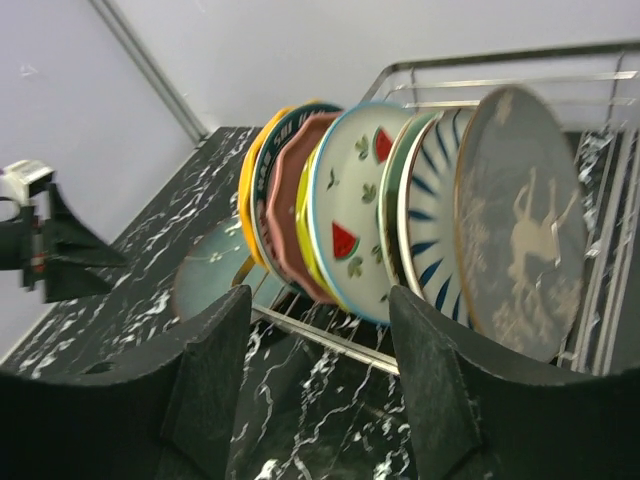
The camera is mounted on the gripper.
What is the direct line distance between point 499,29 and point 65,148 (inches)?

About 29.4 in.

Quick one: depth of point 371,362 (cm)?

About 39.6 cm.

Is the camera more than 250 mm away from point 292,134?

Yes.

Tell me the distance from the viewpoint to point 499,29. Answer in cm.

About 44.5 cm.

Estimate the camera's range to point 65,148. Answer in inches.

About 28.6 in.

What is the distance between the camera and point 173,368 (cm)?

About 7.5 cm.

